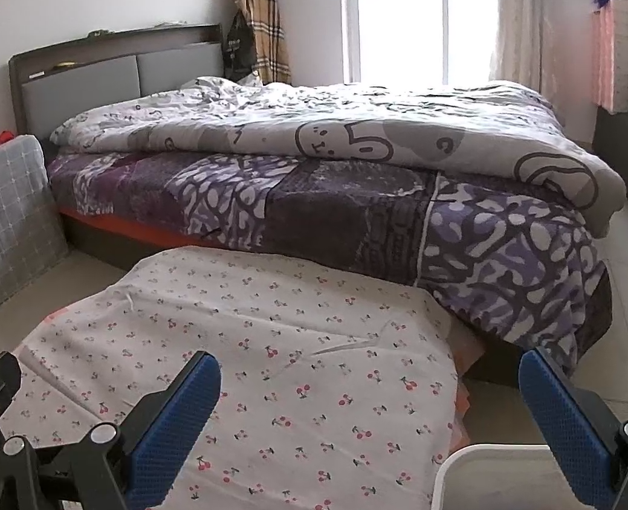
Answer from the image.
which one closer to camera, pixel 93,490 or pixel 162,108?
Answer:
Pixel 93,490.
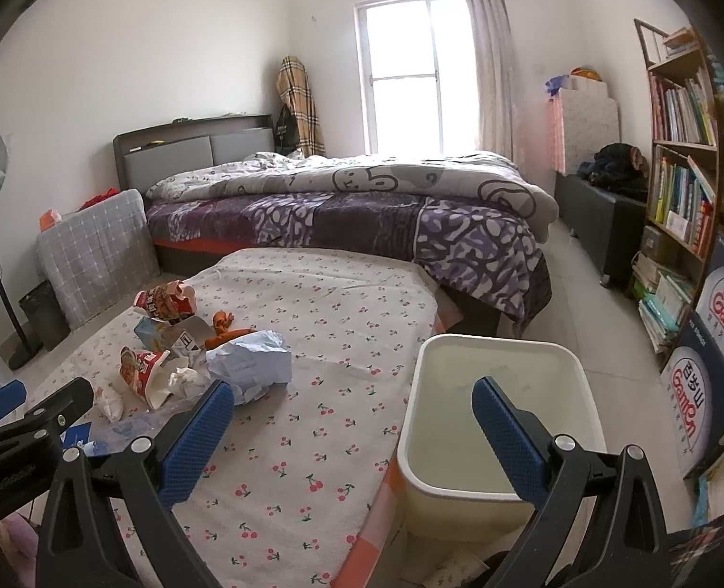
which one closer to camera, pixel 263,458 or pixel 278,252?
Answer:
Pixel 263,458.
